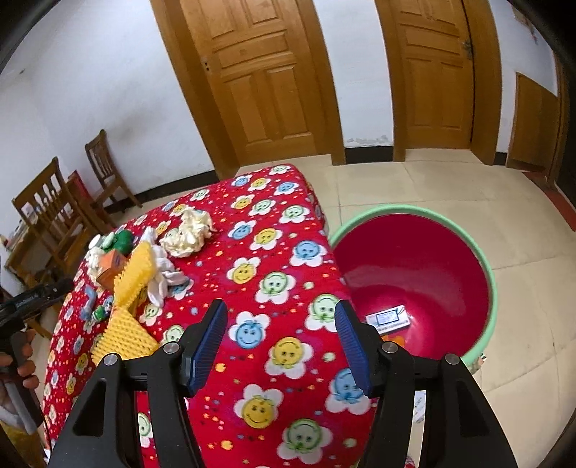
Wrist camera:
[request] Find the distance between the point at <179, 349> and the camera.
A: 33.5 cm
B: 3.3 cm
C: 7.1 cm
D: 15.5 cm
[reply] C
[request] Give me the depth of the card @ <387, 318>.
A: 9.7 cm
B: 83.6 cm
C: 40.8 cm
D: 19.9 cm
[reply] C
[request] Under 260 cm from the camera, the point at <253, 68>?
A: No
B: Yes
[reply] B
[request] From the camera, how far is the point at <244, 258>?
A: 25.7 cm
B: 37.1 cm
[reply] A
